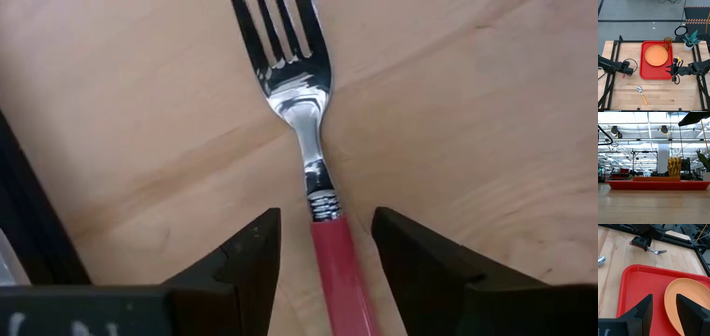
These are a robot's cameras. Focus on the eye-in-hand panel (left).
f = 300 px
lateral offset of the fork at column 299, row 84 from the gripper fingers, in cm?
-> left: 1.1 centimetres
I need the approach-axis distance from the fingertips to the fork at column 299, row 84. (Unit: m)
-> 0.009 metres
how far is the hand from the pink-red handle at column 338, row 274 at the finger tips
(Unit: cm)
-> 1.8 centimetres
